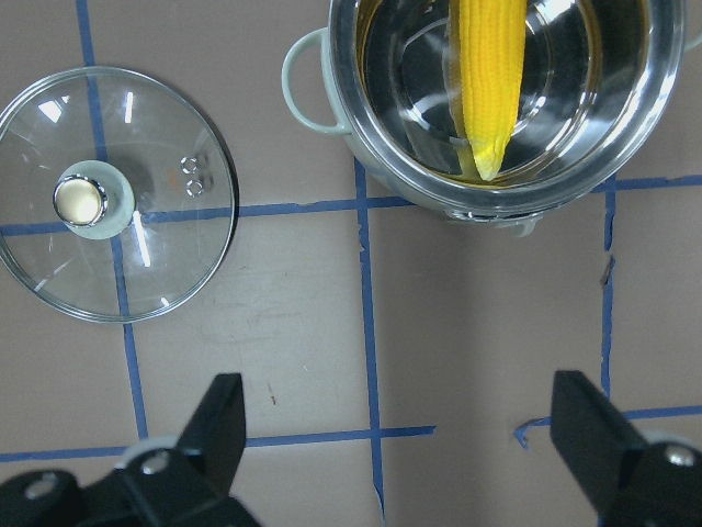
Could you estimate how far the surface at (19, 244) is from the camera? Answer: 494mm.
Could you estimate how far the surface at (144, 138) is from the camera? Answer: 480mm.
Could you estimate how far the surface at (641, 104) is from the camera? Answer: 358mm.
Could you estimate how far the surface at (238, 198) is from the camera? Answer: 491mm.
